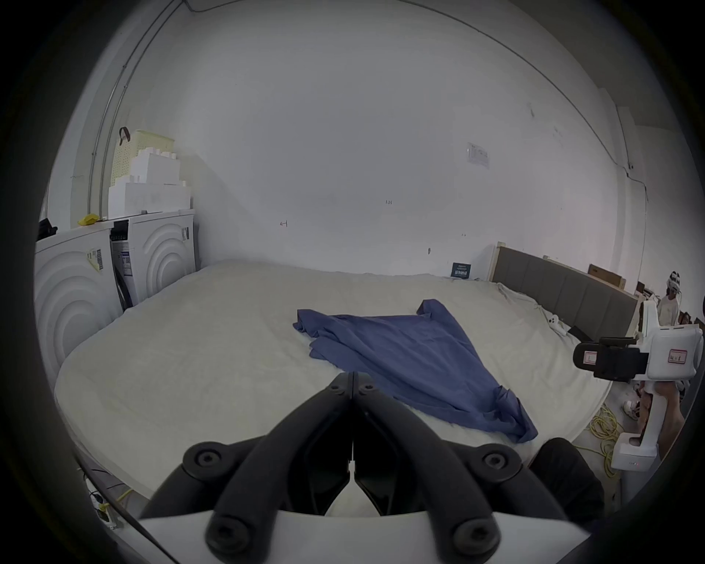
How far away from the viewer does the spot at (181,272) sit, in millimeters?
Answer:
949 mm.
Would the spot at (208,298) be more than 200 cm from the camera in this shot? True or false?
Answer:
False.
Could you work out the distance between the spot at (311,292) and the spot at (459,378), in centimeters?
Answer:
65.6 cm.
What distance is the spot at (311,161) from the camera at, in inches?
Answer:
44.5 in.
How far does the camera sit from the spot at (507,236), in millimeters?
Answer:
1431 mm.
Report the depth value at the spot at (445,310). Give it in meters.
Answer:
0.714 m.
